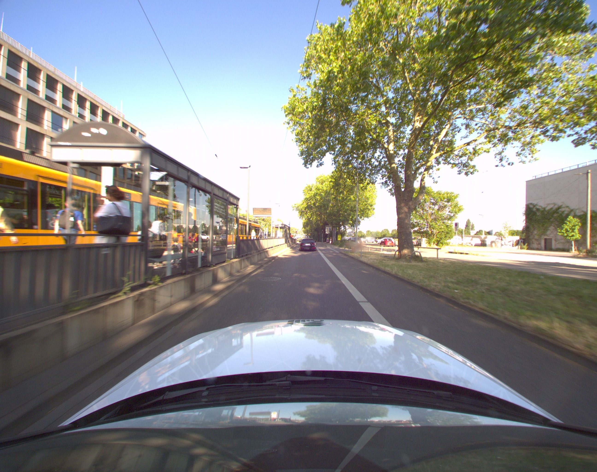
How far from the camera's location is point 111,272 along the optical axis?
336cm

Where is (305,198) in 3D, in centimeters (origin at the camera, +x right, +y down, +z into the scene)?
(80, -847, 5268)

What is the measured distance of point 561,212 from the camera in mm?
40976

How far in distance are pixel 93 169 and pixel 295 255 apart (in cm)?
1429

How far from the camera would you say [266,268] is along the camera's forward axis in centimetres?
1067

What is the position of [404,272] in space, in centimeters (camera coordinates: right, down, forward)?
(384, 140, 845)

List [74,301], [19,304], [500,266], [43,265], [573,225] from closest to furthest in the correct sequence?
[19,304], [43,265], [74,301], [500,266], [573,225]

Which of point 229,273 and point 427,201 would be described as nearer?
point 229,273

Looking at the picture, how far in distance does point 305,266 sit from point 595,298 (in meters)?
9.03

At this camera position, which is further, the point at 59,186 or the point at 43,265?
the point at 59,186

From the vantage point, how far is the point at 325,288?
21.3 ft

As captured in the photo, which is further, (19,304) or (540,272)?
(540,272)

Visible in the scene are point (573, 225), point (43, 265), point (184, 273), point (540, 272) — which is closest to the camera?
point (43, 265)

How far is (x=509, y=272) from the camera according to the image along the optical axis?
340 inches

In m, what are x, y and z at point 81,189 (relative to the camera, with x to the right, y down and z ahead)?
(-7.40, -1.48, 7.47)

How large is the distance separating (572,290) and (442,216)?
30211 millimetres

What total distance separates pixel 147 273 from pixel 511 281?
30.2 ft

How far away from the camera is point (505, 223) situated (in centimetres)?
4610

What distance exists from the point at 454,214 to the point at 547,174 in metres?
30.4

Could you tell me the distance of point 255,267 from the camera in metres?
10.2

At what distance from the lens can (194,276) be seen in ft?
18.4

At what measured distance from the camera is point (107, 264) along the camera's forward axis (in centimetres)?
328

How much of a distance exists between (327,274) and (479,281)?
4.89 meters
